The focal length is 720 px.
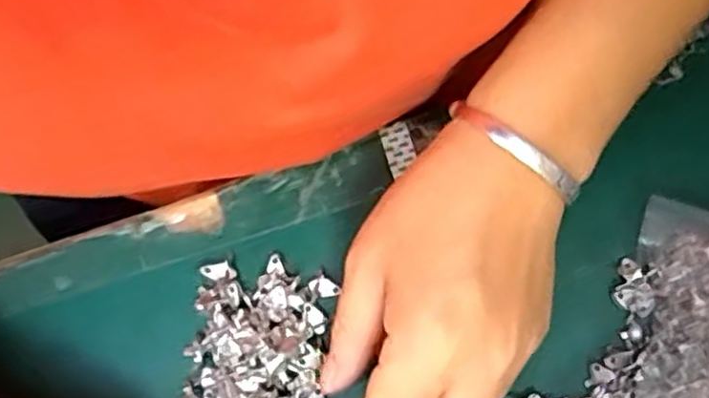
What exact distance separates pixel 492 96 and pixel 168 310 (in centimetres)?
16.7

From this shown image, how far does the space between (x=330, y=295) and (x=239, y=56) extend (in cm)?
11.5

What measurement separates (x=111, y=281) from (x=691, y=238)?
0.248 meters

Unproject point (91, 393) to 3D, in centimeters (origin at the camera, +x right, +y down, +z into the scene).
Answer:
(-11.0, 8.5, 32.0)

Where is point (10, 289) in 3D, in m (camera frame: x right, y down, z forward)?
(-0.146, 0.041, 0.335)

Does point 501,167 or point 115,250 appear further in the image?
point 115,250

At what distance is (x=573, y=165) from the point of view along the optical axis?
24.4 cm

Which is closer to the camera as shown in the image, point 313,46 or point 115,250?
point 313,46

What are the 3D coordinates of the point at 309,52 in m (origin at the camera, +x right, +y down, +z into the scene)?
(-0.013, -0.044, 0.236)

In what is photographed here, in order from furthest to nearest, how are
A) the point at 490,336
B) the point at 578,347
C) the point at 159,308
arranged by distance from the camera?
the point at 159,308 > the point at 578,347 > the point at 490,336

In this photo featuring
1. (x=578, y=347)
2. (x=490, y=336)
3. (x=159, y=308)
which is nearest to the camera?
(x=490, y=336)

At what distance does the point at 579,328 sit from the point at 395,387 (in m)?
0.103

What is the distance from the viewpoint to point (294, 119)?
265 millimetres

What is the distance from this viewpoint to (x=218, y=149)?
267 millimetres

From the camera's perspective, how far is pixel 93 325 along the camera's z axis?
32.5cm

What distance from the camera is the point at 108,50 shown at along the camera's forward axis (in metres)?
0.217

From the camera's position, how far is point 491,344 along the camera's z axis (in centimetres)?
22.4

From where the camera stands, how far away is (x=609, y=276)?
29.5cm

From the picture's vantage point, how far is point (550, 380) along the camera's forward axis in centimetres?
28.7

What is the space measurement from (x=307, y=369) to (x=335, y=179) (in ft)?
0.275

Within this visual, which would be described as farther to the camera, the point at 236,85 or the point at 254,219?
the point at 254,219

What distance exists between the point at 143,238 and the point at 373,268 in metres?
0.125

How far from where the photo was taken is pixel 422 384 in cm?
22.5
